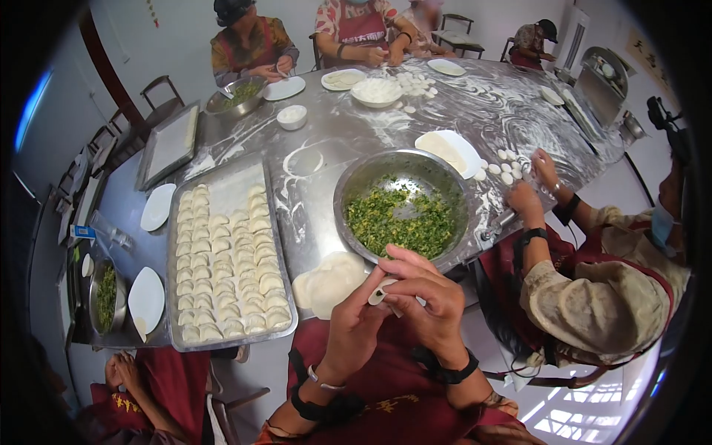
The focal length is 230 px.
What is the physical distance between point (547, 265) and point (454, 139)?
447 millimetres

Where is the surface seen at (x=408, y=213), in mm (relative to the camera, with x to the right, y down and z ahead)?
(129, -12, 516)

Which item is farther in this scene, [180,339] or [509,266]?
[509,266]

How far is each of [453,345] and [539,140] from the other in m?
0.910

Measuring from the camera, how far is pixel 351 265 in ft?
1.488

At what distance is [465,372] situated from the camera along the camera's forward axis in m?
0.230

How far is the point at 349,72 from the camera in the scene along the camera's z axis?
0.863m

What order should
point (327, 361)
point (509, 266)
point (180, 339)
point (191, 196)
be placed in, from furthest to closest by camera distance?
1. point (191, 196)
2. point (509, 266)
3. point (180, 339)
4. point (327, 361)

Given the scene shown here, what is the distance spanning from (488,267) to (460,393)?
0.391 metres

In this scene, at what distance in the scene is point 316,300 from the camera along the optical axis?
1.384 feet

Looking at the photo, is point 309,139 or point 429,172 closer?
point 429,172

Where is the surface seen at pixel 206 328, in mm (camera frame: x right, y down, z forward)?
(-321, 241, 378)

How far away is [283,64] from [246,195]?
676mm

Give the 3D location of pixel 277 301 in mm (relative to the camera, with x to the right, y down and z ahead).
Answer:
(-152, 166, 416)

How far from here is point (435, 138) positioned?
0.607 m

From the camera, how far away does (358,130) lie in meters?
0.668

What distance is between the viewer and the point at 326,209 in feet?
1.758

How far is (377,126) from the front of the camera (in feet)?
2.213

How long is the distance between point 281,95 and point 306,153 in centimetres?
40.8

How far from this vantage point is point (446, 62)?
901 mm

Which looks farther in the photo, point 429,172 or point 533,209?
point 429,172

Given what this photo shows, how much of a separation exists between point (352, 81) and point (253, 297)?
84.3 centimetres

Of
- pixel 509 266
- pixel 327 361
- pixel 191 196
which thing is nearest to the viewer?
pixel 327 361
